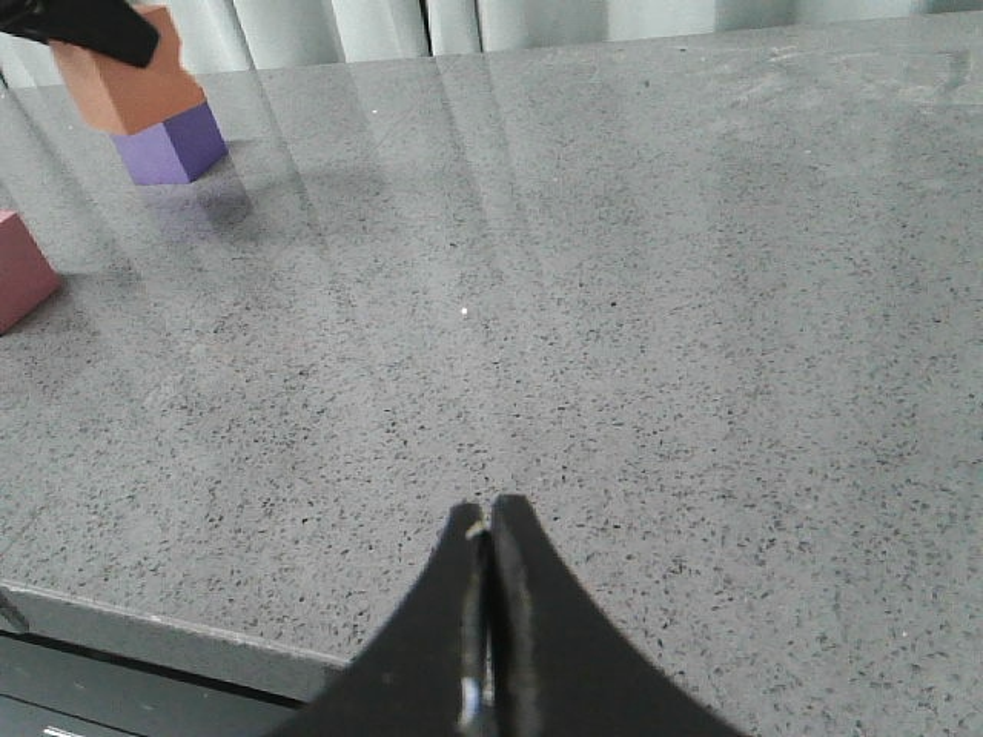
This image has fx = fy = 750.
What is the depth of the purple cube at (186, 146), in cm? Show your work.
True size ~ 8.2 cm
Endpoints: (128, 167), (220, 134)
Size in pixels = sqrt((220 - 128)**2 + (167 - 134)**2) = 98 px
Depth = focal length * true size / size in pixels = 750 * 8.2 / 98 = 62.8 cm
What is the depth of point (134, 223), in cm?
59.4
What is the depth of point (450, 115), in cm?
65.0
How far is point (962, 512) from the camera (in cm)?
27.0
